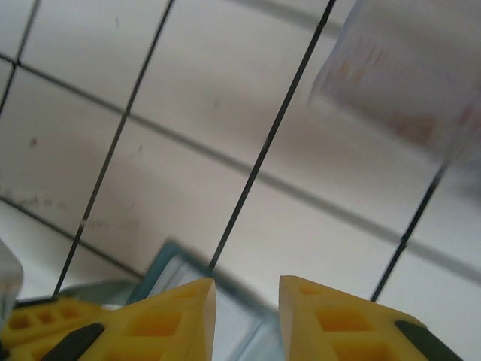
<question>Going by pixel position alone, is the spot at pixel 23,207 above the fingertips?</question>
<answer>Yes.</answer>
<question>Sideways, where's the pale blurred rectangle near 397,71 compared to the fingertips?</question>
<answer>9.1 centimeters to the right.</answer>
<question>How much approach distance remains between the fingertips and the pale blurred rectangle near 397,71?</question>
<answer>About 11.8 centimeters.</answer>
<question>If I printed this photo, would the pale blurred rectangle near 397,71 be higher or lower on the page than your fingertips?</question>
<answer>Higher.</answer>
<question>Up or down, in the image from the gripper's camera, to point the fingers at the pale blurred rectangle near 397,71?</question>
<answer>Up.</answer>
